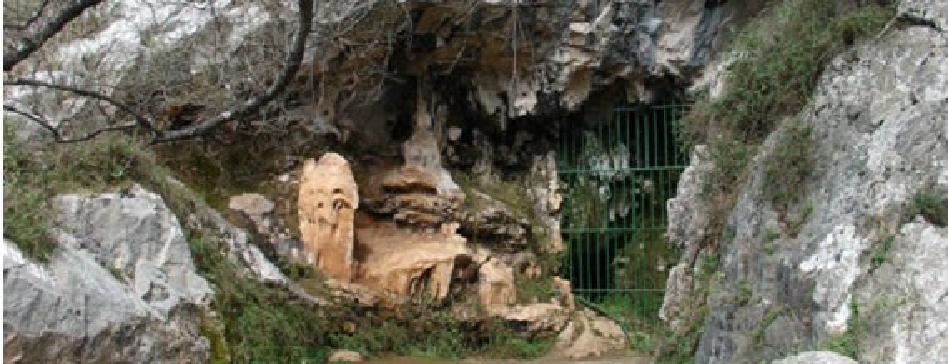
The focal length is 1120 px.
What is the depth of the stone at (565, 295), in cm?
1021.9
